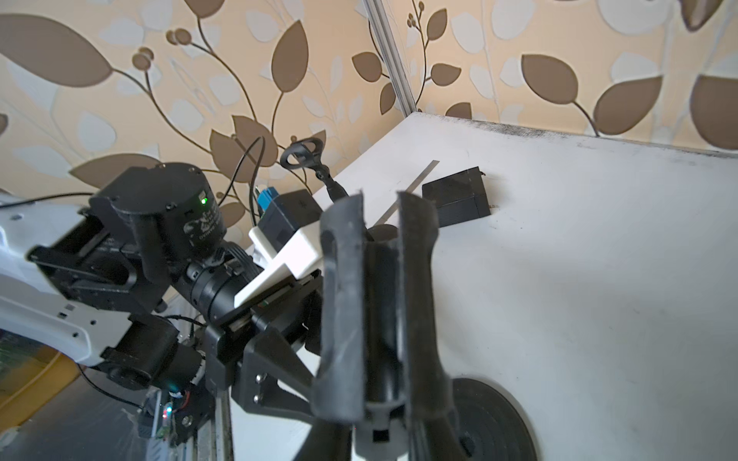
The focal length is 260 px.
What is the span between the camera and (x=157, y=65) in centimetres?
52.4

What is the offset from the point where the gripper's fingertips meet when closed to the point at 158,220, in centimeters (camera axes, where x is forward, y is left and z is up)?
(10.0, 16.5, 5.5)

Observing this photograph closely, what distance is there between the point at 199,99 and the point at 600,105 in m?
0.772

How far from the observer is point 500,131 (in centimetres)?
53.8

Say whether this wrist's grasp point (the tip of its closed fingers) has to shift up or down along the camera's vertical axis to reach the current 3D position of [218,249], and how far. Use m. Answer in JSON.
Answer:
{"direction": "up", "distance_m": 0.031}

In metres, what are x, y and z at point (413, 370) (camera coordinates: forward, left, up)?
(0.061, -0.009, -0.032)

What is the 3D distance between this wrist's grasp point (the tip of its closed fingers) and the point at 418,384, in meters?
0.040

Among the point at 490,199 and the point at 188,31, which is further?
the point at 188,31

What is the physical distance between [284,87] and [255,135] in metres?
0.132

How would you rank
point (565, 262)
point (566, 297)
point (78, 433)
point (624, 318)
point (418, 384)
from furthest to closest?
point (78, 433), point (565, 262), point (566, 297), point (624, 318), point (418, 384)

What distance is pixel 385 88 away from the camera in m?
0.770

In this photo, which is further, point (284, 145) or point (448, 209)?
point (284, 145)

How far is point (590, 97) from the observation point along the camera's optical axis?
412mm

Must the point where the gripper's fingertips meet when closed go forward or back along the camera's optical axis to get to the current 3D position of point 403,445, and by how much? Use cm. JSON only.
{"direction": "back", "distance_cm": 3.1}

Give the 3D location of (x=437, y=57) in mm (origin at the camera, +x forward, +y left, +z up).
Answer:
(609, -148, 369)

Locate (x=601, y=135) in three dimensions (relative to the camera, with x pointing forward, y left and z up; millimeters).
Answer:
(430, -377, 141)

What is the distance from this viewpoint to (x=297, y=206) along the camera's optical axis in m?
0.177

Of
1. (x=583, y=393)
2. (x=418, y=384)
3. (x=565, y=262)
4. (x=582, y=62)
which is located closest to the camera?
(x=418, y=384)

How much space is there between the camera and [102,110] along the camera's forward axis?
1.674 ft

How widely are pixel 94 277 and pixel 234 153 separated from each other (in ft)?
1.594

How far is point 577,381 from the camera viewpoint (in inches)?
9.59

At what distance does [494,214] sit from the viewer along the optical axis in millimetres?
409

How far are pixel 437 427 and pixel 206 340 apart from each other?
0.584 feet

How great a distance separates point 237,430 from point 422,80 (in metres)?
0.790

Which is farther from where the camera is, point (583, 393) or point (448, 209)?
point (448, 209)

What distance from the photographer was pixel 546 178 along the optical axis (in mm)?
410

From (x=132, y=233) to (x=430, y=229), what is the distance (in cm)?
25.1
